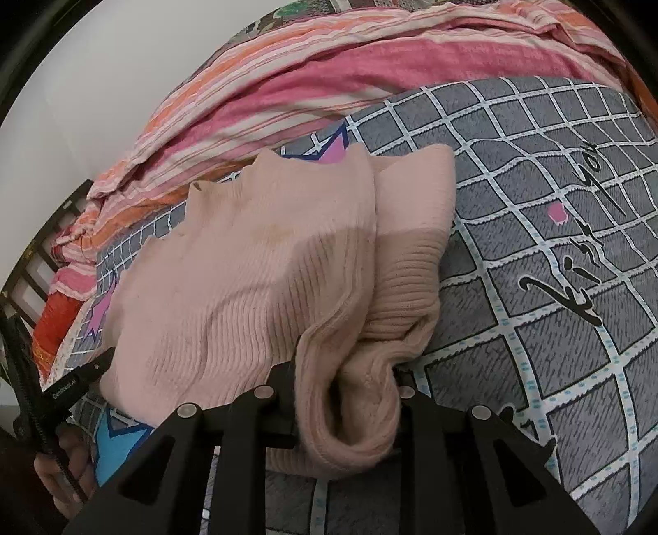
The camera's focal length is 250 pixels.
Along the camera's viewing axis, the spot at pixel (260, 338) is 5 in out.
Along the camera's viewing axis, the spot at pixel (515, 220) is 5 in out.
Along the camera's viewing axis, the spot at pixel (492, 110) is 6 in out.
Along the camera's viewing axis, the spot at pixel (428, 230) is 4 in out.
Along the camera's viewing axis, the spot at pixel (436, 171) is 5 in out.
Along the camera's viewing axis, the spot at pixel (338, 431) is 3 in out.
